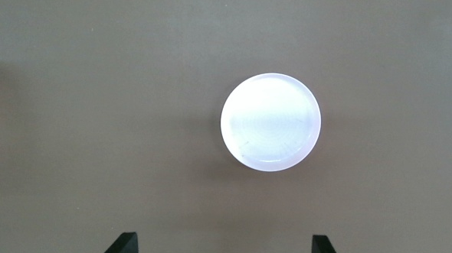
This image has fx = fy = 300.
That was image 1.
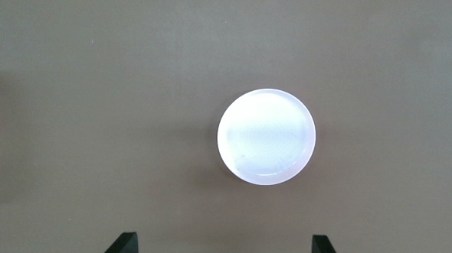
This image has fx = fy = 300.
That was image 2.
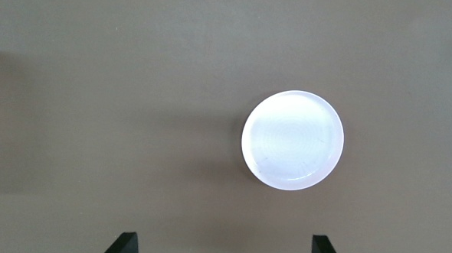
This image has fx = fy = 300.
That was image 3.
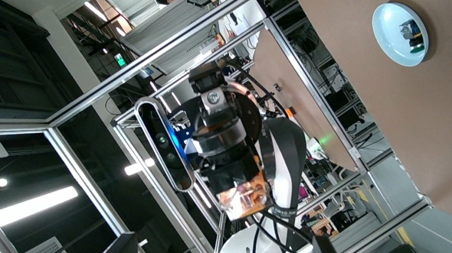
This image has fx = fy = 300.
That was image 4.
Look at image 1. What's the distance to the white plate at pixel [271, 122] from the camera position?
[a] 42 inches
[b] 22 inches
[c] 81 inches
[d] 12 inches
b
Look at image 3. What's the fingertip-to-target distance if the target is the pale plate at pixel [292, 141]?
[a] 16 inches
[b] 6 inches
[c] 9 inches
a
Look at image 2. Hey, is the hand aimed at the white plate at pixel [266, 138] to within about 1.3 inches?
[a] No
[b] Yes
a
